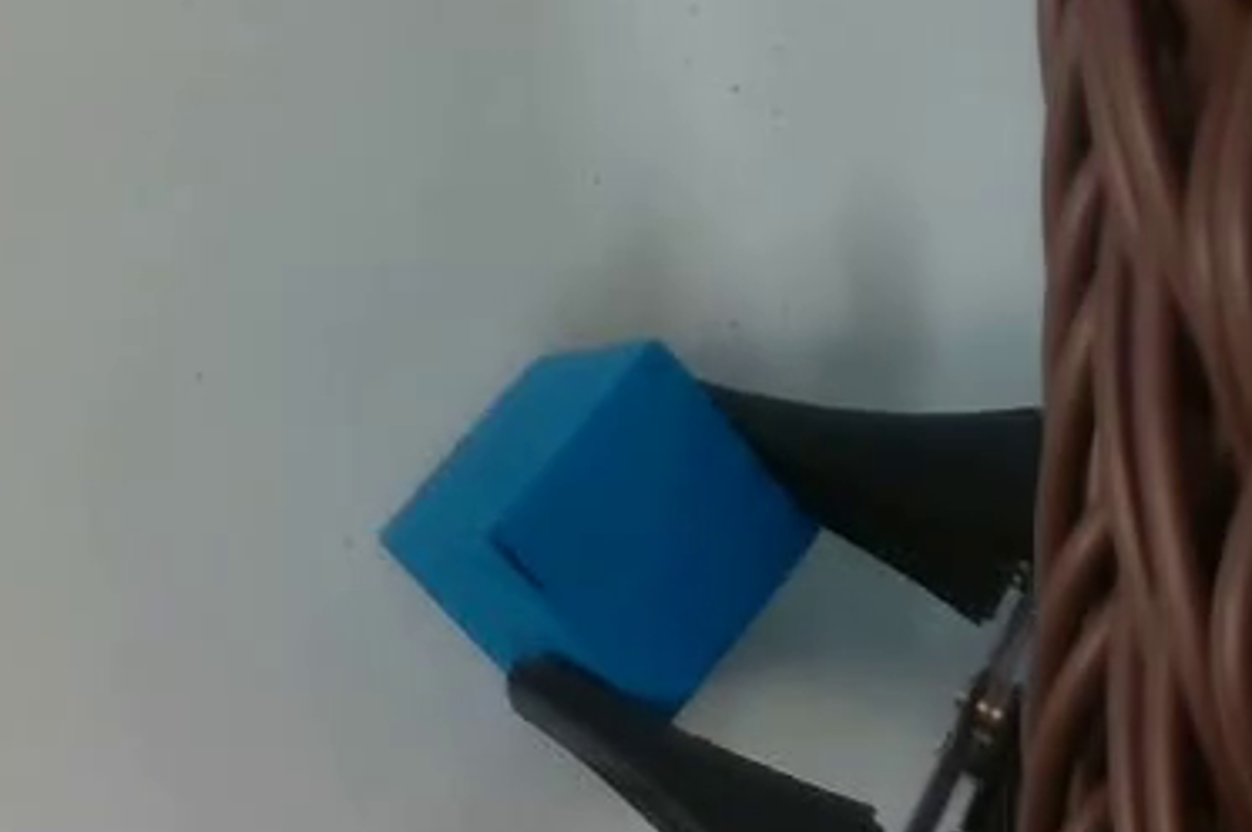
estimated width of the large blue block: 0.060 m
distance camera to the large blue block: 0.355 m
